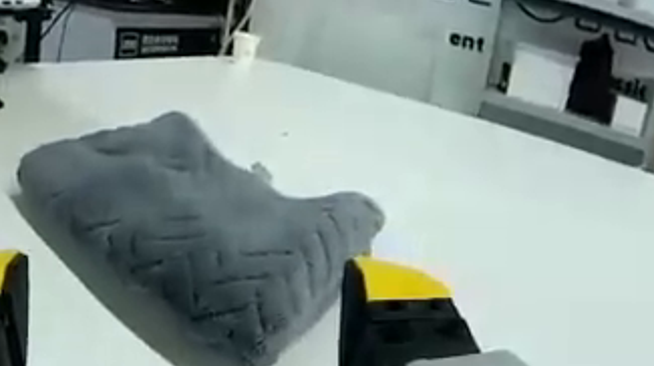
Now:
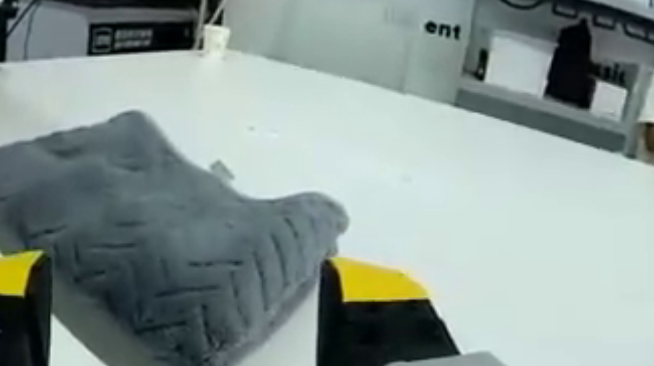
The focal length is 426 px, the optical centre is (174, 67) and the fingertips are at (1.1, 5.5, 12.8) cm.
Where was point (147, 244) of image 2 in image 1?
[203, 236]
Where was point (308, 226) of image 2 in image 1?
[350, 223]
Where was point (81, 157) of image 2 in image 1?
[127, 156]
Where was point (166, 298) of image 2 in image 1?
[221, 286]
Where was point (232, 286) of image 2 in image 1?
[284, 275]
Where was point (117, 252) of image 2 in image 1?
[173, 244]
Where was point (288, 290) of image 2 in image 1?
[331, 283]
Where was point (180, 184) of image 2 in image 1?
[224, 182]
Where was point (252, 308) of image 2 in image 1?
[301, 297]
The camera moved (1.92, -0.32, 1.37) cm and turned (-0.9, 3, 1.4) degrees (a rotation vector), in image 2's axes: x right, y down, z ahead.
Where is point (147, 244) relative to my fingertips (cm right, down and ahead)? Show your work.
Match in image 1: (203, 236)
Lens distortion: small
Without the rotation = (203, 236) rotated by (0.9, -3, -1.4) degrees = (185, 227)
Shift in x = 185 − 147 = 38 px
Pixels from centre = 185 − 174 = 11 px
Depth = (focal length × move right − pixels from centre × move ahead) ÷ shift = (426 × 1.92 − 11 × 1.37) ÷ 38 = (817.92 − 15.07) ÷ 38 = 802.85 ÷ 38 = 21.1 cm
Right of the camera ≈ -1.4 cm
Down from the camera ≈ 9.4 cm
From the fingertips = (right, down, depth) − fingertips = (-1.4, 9.4, 21.1) − (1.1, 5.5, 12.8) = (-2.5, 3.9, 8.3) cm
Between the fingers? no
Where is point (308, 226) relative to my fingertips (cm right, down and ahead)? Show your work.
Match in image 1: (350, 223)
Lens distortion: too large to triangulate
Depth by eye ≈ 22.3 cm
Right of the camera ≈ 7.7 cm
Down from the camera ≈ 9.2 cm
From the fingertips = (right, down, depth) − fingertips = (7.7, 9.2, 22.3) − (1.1, 5.5, 12.8) = (6.6, 3.7, 9.5) cm
Between the fingers? no
